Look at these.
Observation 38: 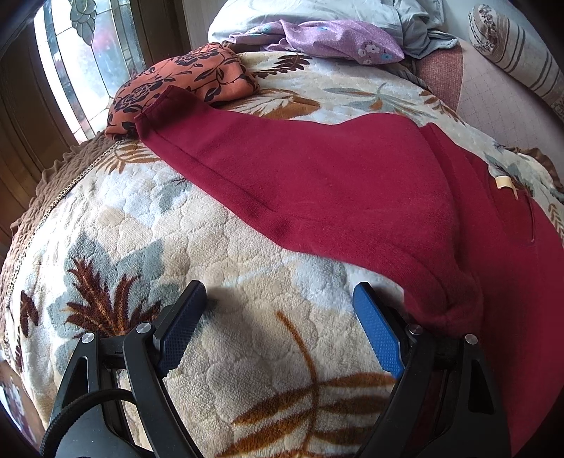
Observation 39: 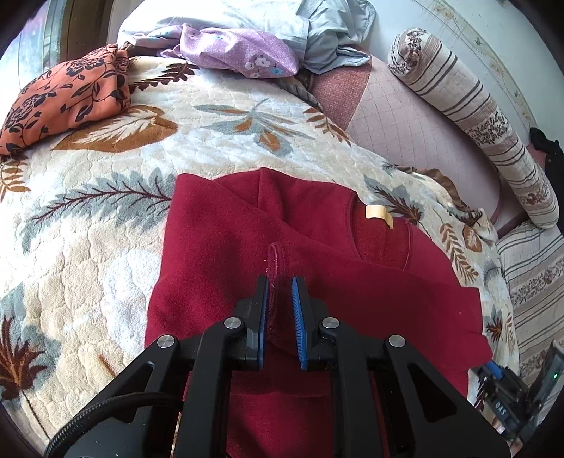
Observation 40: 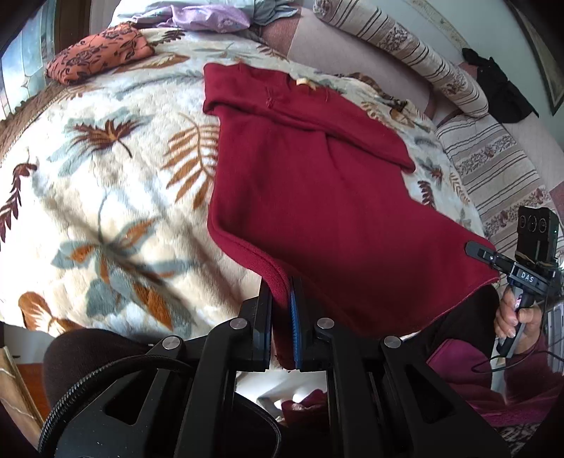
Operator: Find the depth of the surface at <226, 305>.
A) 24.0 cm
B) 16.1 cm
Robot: B
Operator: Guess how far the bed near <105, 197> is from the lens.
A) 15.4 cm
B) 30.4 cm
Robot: A
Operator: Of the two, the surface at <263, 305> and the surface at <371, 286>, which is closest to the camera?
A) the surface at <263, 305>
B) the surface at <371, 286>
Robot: A
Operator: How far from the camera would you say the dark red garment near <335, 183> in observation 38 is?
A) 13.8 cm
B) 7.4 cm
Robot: A
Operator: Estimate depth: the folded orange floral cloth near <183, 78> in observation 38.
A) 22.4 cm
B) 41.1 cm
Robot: A
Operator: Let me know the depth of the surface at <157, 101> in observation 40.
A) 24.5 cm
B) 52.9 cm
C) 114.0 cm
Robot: A
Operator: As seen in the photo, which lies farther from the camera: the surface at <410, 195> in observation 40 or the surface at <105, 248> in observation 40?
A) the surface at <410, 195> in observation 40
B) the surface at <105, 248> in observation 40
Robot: A
